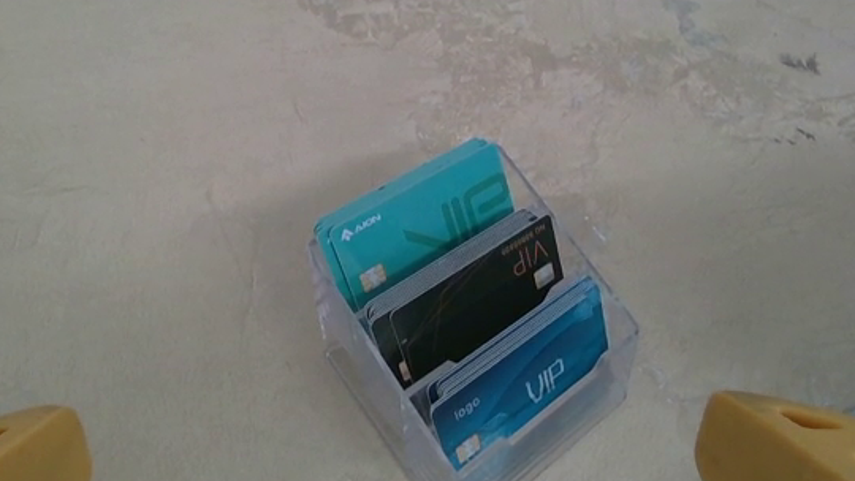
Keeping the card holder at (550, 374) where it is, which way must the teal credit card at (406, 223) be moved to reach it, right or left? -> right
For moving the card holder at (550, 374) to the teal credit card, state the direction in the image: up or down. -> up
Is it true that advancing the gripper 24 cm would make its fingertips overshoot the teal credit card? (Y/N) -> Y
